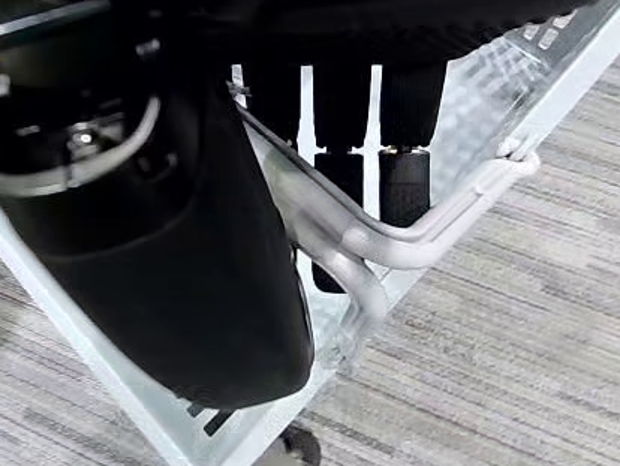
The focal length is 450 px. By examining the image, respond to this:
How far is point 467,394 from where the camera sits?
60.2 centimetres

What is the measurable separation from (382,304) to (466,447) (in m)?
0.558

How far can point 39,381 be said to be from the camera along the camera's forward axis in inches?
25.11

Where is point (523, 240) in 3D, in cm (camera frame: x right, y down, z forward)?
(30.6, 1.0, 65.0)

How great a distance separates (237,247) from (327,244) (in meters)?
0.048

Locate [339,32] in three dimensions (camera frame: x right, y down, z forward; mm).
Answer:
(4, -27, 59)

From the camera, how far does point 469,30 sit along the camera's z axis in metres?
0.066

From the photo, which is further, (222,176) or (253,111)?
(253,111)

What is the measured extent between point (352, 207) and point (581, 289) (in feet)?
2.103

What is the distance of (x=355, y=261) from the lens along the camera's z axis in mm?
109

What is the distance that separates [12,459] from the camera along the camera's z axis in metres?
0.614

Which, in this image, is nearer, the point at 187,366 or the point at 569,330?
the point at 187,366

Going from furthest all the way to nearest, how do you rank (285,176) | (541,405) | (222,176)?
(541,405), (285,176), (222,176)

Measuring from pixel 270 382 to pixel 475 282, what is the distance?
606 millimetres

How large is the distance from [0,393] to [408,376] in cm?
55.9

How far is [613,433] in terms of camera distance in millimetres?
580

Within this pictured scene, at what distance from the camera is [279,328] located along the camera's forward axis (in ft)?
0.251

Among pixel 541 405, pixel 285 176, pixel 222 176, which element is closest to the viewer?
pixel 222 176

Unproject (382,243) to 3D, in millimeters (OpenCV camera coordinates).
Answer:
(17, 2, 109)

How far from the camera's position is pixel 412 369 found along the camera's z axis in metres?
0.614

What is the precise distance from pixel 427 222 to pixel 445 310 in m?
0.542

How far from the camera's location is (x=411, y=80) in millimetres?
109

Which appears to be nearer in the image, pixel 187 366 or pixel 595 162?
pixel 187 366
